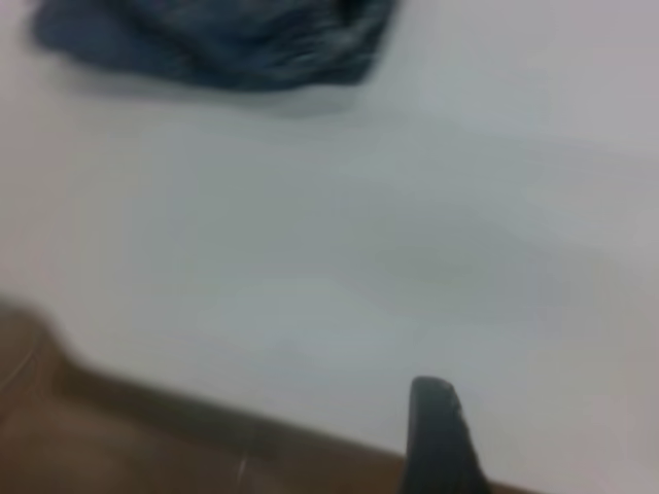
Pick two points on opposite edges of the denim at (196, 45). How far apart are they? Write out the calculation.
Physical size ≈ 23.3 cm
Edges: (40, 45), (379, 45)
Size in pixels = 379 - 40 = 339 px
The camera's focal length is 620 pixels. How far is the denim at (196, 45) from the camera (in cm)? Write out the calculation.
Distance = focal length × physical size / size in pixels = 620 × 23.3 / 339 = 42.6 cm
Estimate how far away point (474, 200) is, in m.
0.41
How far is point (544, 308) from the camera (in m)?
0.38
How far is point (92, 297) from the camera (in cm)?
40.7
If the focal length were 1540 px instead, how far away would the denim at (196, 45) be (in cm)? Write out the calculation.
Distance = focal length × physical size / size in pixels = 1540 × 23.3 / 339 = 105.8 cm
